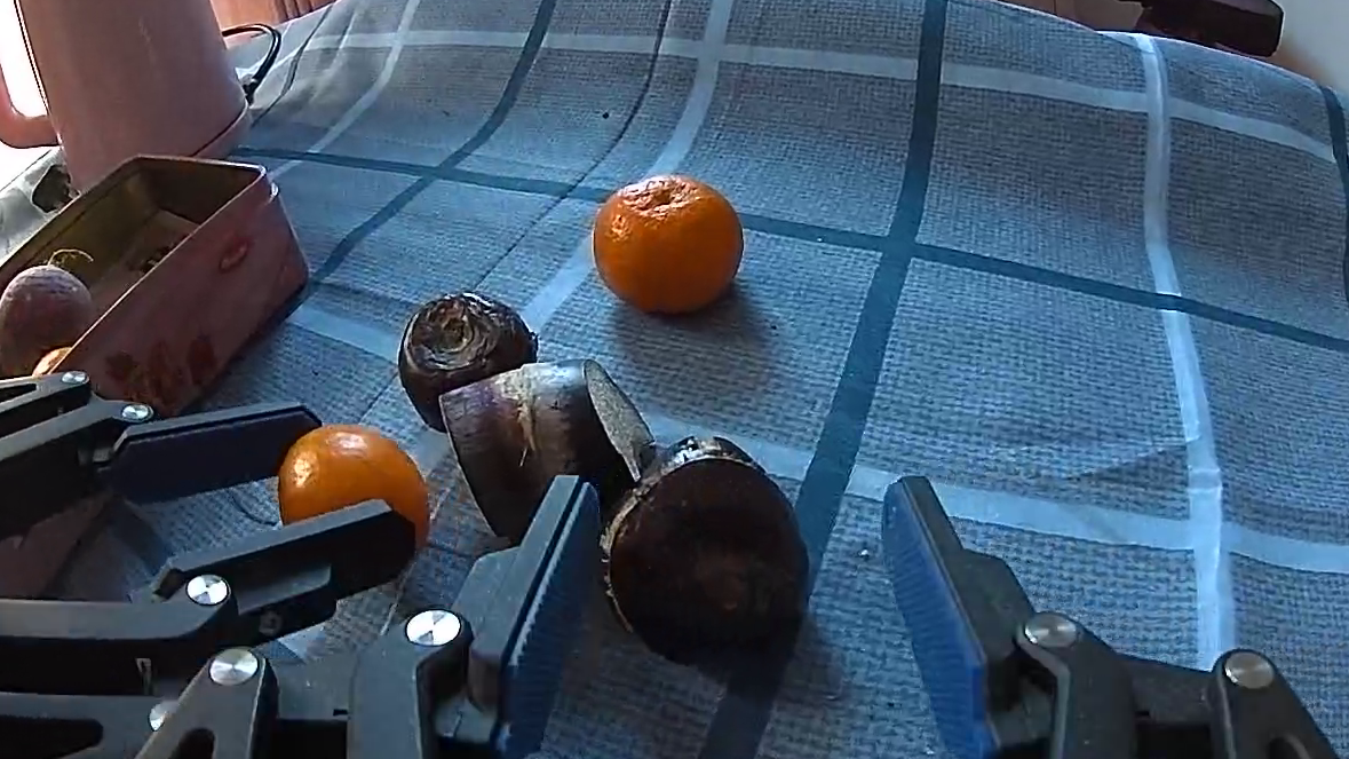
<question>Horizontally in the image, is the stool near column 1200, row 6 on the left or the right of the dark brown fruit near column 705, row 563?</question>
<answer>right</answer>
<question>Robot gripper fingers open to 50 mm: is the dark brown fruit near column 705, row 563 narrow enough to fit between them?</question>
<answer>yes</answer>
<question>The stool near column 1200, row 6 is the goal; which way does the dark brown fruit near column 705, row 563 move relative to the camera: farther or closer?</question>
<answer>farther</answer>
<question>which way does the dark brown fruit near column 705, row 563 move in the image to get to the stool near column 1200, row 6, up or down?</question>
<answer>up</answer>
